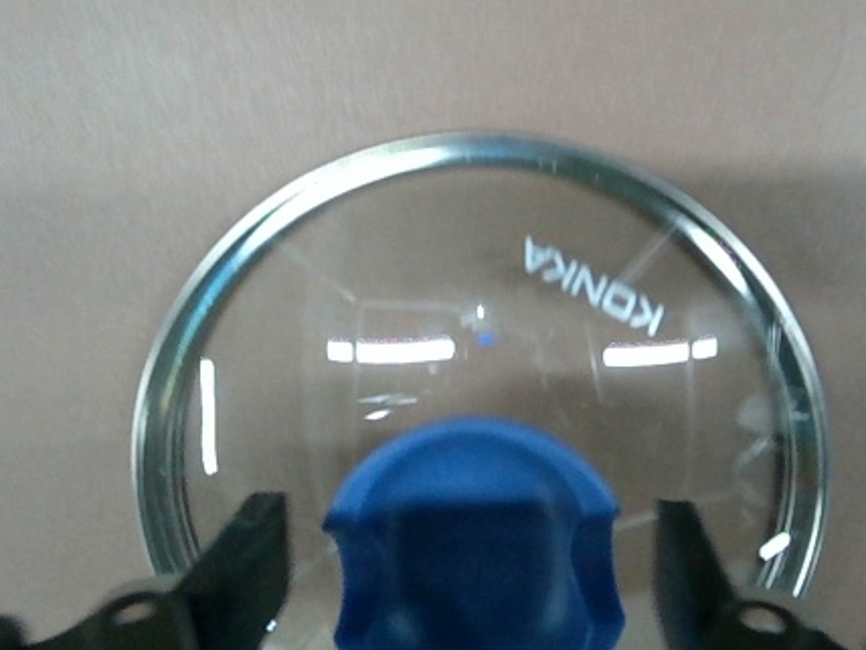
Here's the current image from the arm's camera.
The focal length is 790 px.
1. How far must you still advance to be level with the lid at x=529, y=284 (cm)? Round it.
Roughly 3cm
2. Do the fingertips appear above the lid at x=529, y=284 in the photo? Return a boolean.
False
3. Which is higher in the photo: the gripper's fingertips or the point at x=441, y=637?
The gripper's fingertips
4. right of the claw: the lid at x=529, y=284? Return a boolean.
True
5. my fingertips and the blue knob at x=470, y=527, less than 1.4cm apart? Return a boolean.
False
